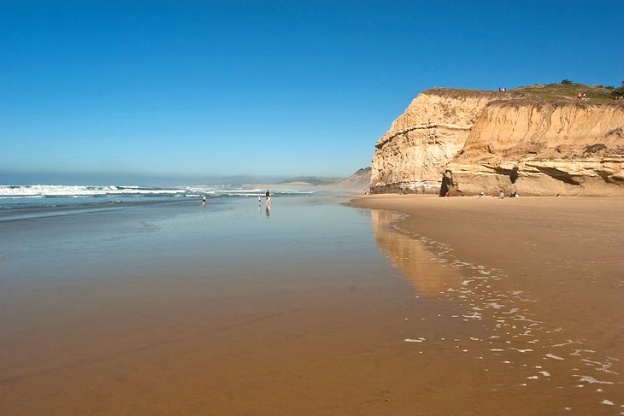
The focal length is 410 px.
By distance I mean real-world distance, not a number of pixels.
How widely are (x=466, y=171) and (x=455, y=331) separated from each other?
33499mm

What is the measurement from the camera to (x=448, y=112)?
49.4 m

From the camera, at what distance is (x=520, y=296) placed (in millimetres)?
5812

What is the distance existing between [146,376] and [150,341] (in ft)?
2.86

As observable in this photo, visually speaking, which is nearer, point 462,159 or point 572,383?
point 572,383

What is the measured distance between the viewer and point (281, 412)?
9.77 feet

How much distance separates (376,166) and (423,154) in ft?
34.4

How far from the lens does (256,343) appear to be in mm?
4254

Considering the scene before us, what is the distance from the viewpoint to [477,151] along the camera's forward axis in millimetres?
37094

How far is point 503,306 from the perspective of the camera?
17.7 ft

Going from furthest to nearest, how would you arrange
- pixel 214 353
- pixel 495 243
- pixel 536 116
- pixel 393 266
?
pixel 536 116, pixel 495 243, pixel 393 266, pixel 214 353

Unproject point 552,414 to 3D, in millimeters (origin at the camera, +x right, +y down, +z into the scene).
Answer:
(1653, 1421, 2850)

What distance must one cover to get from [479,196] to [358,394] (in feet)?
111

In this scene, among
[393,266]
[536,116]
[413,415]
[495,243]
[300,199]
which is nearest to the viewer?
[413,415]

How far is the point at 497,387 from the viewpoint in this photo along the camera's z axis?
3.24m

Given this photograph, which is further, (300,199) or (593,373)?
(300,199)

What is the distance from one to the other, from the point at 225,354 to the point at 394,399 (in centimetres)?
170

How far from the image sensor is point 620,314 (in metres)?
4.89

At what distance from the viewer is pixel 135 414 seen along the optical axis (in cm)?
297

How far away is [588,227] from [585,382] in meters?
11.7

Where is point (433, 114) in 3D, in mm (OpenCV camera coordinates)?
(14592, -11162, 49688)

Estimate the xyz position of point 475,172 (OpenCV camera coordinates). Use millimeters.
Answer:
(13924, -2981, 35281)

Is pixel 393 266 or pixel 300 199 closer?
pixel 393 266
